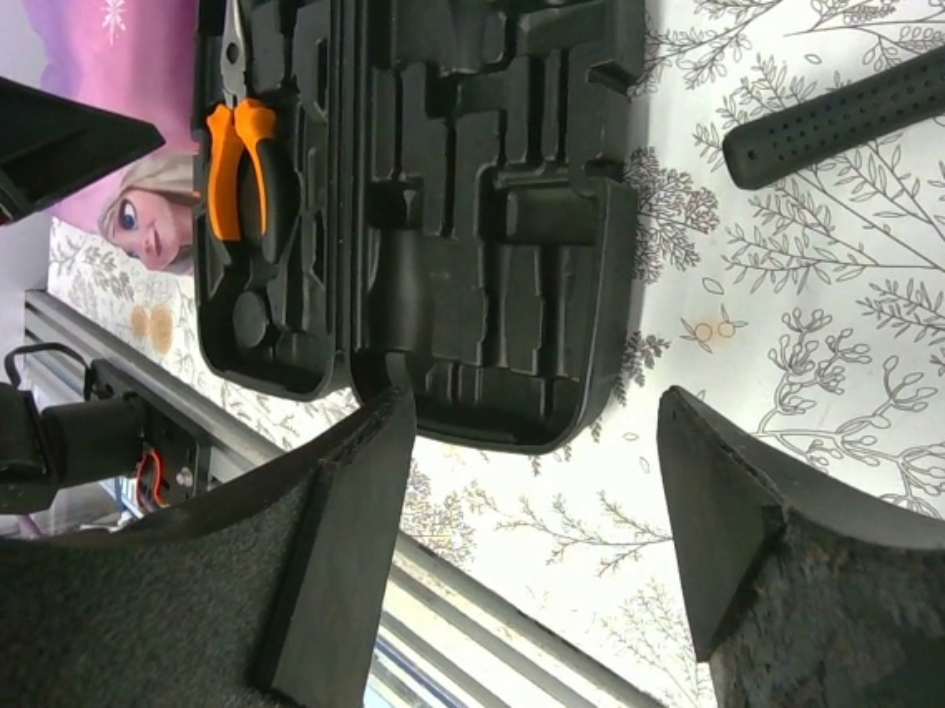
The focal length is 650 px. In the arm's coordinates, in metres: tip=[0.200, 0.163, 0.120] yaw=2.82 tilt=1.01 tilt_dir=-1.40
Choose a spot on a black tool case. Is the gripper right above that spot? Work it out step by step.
Black tool case: pixel (449, 55)
Going straight down, the gripper lands at: (724, 357)
Error right in the image ≈ -0.120 m
Error up in the image ≈ 0.131 m
Image right, in the arm's axes = (cos(yaw), sin(yaw)) = (cos(2.82), sin(2.82)) = (-0.949, 0.316)
Image up, in the arm's axes = (-sin(yaw), cos(yaw)) = (-0.316, -0.949)
Move = error right * image right + error up * image up = -0.120 * (-0.949, 0.316) + 0.131 * (-0.316, -0.949) = (0.072, -0.162) m
Goal = tip + move = (0.200, 0.163) + (0.072, -0.162) = (0.272, 0.001) m
Length of the move = sqrt(0.072^2 + (-0.162)^2) = 0.177 m
Lined up (within 0.02 m)? 0.177 >= 0.02, so no
